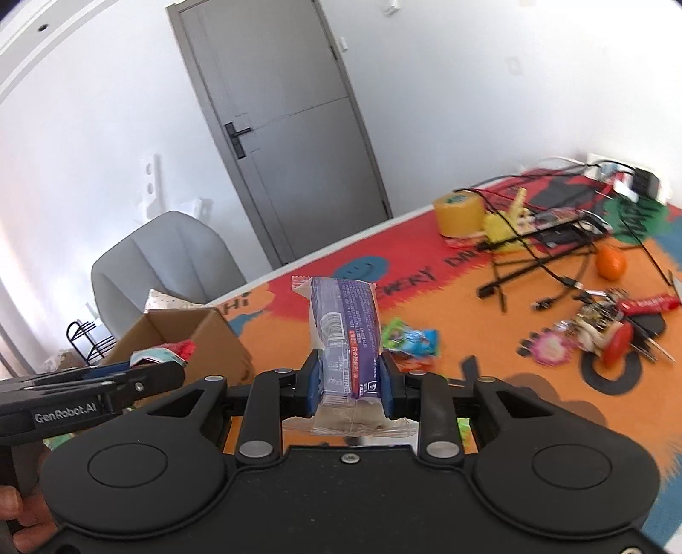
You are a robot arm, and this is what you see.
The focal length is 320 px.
> The point at column 373, row 410 vs the point at column 582, row 246: is the first one nearer the camera?
Yep
> Checking: how far is the point at column 125, row 111 from my camera right now? Roughly is fine.
1.36 meters
> Identify the one closer to the camera: the point at column 388, row 176 or the point at column 227, row 534.
The point at column 227, row 534
> Estimate depth: the point at column 473, row 312. Roughly is fine.
0.33 meters
> depth of the point at column 84, row 292
Roughly is fine.
1.70 meters
> Give an estimate of the distance between the point at column 388, row 176 and the point at column 373, row 410. Roughly is fine.
1.89 meters
> Distance of the point at column 84, row 292 relative to the point at column 582, row 246? Roughly is fine.
2.61 meters
